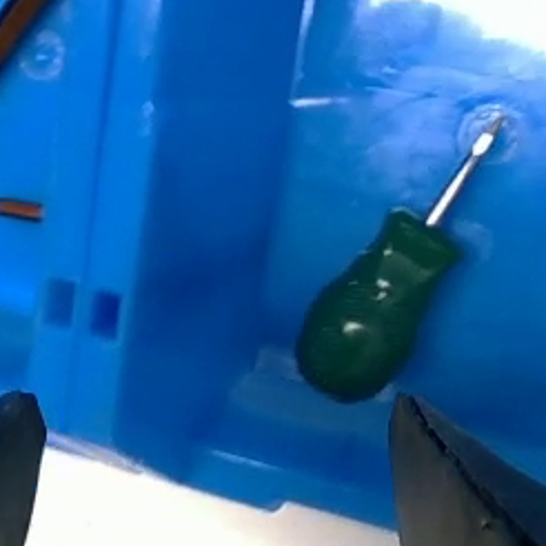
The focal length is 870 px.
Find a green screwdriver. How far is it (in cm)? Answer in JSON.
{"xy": [373, 309], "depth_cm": 25.5}
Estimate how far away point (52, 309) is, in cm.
19.3
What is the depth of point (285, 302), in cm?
29.1
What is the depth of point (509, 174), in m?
0.26
